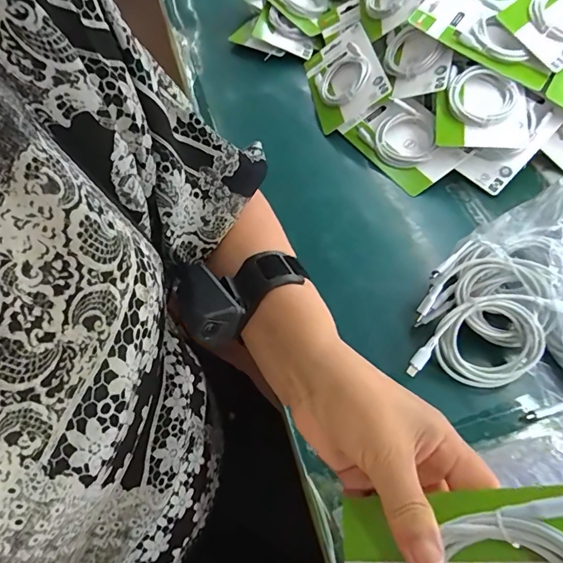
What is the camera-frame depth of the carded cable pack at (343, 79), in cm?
61.9
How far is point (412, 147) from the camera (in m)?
0.55
